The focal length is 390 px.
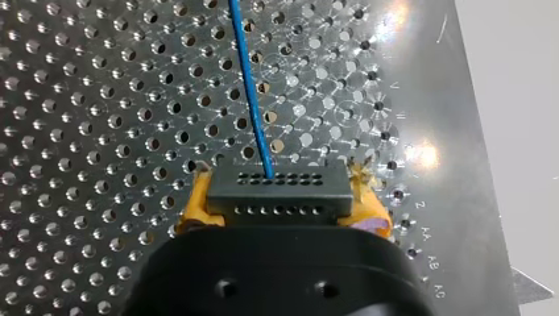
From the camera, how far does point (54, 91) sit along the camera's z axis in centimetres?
26.1

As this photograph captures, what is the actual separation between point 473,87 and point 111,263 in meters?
0.268

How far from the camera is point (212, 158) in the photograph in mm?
262

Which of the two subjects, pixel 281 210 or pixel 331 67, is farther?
pixel 331 67

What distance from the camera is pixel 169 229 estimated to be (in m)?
0.266

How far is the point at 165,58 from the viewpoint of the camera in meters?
0.258

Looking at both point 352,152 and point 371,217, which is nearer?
point 371,217

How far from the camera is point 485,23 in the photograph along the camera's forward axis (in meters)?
0.256

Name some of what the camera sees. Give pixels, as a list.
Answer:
- blue cable (252, 99)
- dark grey connector (277, 182)

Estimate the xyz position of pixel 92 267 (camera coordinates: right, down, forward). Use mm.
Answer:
(-126, 72, 269)

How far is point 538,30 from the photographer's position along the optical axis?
0.839 feet

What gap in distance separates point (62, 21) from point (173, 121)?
0.096 meters

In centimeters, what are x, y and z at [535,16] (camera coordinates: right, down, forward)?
(16.7, -9.5, 25.5)

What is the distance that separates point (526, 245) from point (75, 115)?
1.030 ft

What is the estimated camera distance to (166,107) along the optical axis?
0.852 feet

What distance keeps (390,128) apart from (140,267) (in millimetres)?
192

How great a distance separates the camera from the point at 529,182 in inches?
10.37
